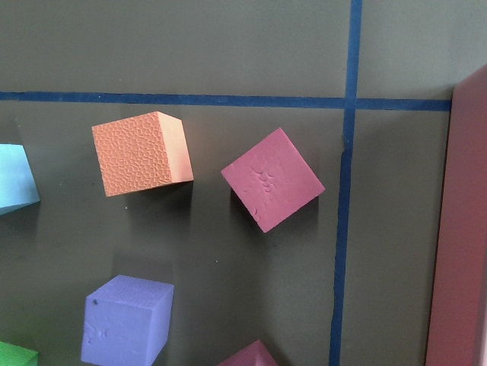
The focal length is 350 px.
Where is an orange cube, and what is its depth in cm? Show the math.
Pixel: (141, 149)
Edges: (99, 161), (185, 143)
Apparent size = sqrt((185 - 99)**2 + (161 - 143)**2) = 88 px
True size ~ 7.9 cm
Depth = focal length * true size / apparent size = 350 * 7.9 / 88 = 31.4 cm
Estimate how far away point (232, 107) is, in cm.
33.6
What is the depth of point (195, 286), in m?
0.35
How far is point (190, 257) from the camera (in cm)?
35.1
